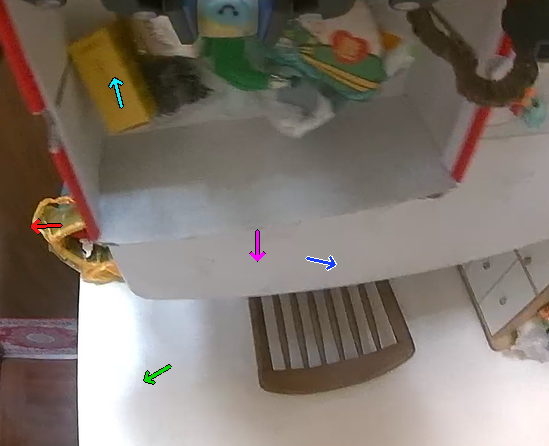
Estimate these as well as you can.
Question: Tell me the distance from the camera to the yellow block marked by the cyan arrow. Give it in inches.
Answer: about 10.4 in

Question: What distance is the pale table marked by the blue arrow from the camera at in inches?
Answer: about 24.6 in

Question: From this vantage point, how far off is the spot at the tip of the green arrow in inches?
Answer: about 47.8 in

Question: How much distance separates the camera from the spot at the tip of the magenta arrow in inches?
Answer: about 22.5 in

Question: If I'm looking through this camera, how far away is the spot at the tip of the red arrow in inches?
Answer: about 62.4 in

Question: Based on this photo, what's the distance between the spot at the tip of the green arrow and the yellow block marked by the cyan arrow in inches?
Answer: about 44.7 in

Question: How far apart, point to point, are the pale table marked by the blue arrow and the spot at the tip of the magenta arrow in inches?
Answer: about 4.7 in

